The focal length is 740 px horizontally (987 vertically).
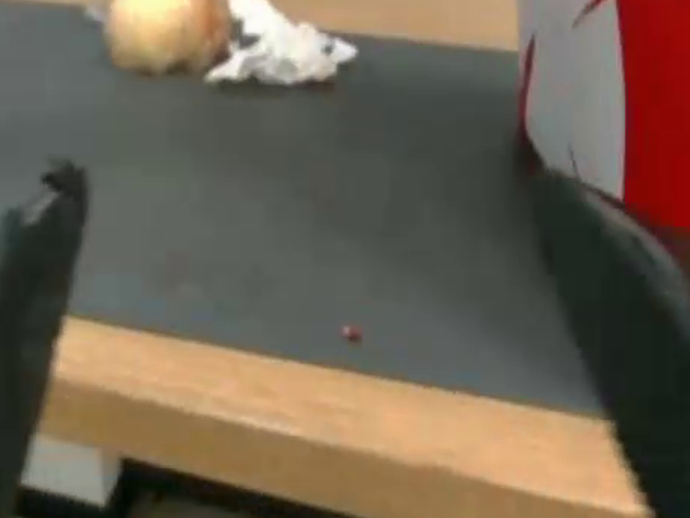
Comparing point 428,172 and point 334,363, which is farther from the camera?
point 428,172

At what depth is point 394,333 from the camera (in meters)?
0.306

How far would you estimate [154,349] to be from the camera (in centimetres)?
28.4

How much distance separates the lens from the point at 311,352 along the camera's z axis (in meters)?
0.291

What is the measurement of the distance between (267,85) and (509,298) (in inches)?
9.93

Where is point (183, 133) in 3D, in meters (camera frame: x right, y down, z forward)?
(-0.102, -0.059, 0.444)

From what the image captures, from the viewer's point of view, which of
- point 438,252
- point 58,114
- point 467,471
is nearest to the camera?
point 467,471

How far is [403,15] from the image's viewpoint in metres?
0.705

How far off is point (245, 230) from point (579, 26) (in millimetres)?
165

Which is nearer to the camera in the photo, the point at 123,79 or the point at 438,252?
the point at 438,252

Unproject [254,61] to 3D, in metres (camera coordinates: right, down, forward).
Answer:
(-0.065, -0.106, 0.507)

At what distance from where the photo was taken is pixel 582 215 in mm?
133

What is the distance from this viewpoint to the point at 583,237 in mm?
132

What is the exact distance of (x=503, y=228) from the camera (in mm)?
383

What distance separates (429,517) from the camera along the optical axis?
0.847 feet

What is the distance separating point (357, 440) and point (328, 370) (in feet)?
0.105

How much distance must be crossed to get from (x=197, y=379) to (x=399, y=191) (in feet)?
0.562

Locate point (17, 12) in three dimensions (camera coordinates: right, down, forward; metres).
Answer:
(-0.299, -0.169, 0.629)

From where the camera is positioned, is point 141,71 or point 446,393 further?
point 141,71

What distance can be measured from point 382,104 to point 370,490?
0.284 metres

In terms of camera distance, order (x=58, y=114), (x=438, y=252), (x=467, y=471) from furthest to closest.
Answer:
(x=58, y=114)
(x=438, y=252)
(x=467, y=471)

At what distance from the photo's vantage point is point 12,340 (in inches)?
4.10
